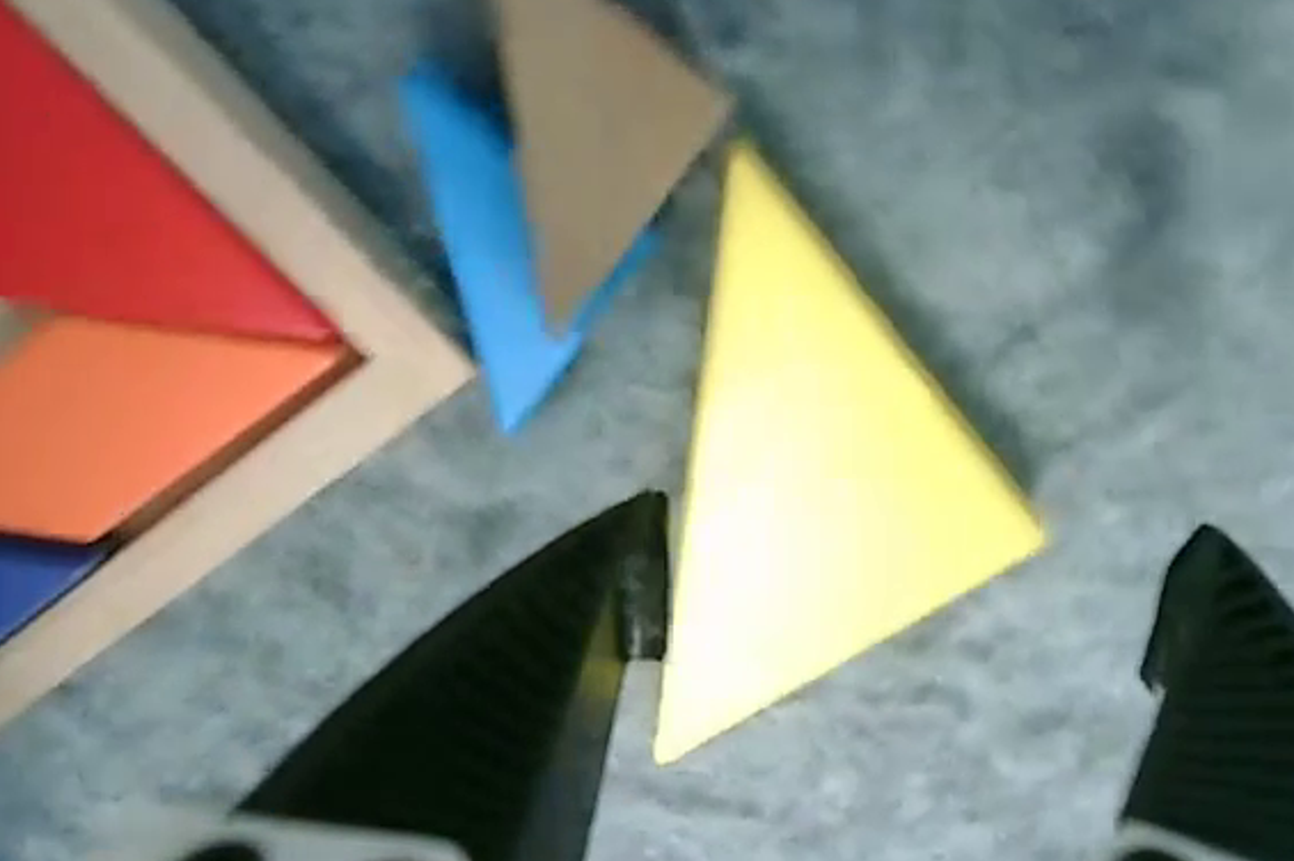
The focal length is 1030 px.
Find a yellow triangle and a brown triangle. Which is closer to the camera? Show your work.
Yellow triangle: at (850, 504), depth ≈ 14.0 cm
Brown triangle: at (614, 115), depth ≈ 11.5 cm
Depths: 11.5 < 14.0
Answer: brown triangle
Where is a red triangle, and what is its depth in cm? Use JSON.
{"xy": [92, 227], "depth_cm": 12.3}
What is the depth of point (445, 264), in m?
0.135
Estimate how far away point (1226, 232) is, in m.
0.132
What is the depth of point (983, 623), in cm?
15.6
